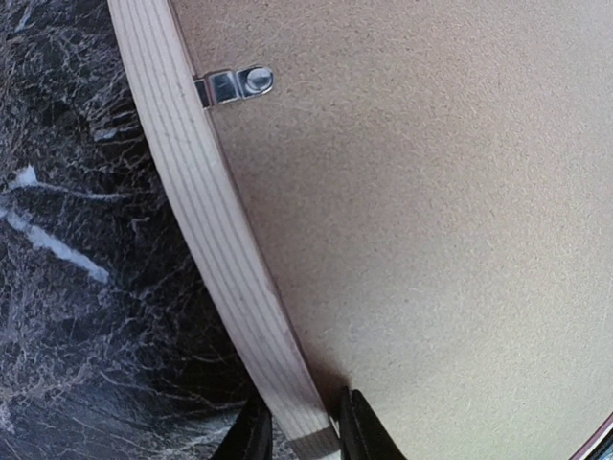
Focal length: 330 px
Q: does the metal clip at (235, 84) sit closer to the lens than point (477, 338) does
A: yes
Q: How far back from the lens is point (203, 25) (centimetres)?
A: around 7.6 centimeters
Q: distance from camera to point (354, 271) (centimetres)?
A: around 9.1 centimeters
